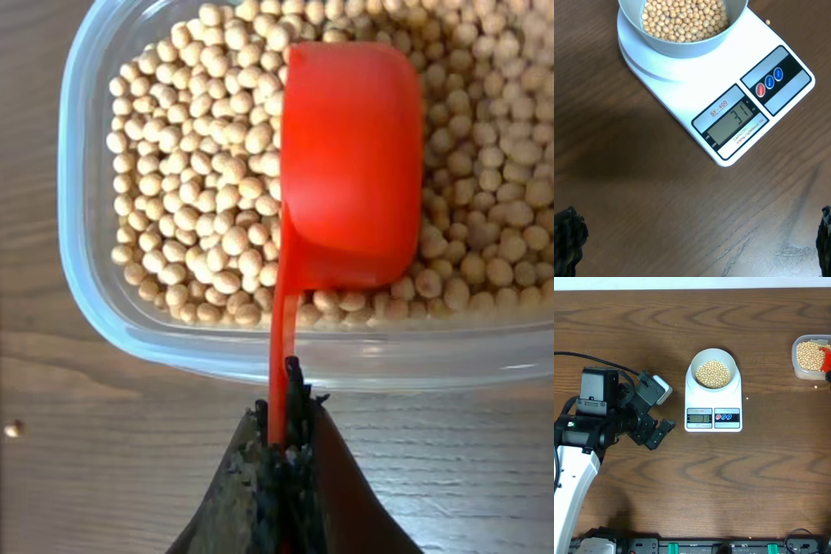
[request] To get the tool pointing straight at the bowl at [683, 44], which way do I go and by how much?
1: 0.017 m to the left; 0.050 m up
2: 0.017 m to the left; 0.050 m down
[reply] 1
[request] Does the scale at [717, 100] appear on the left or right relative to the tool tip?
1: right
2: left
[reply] 1
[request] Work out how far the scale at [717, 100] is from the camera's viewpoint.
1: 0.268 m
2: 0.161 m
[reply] 1
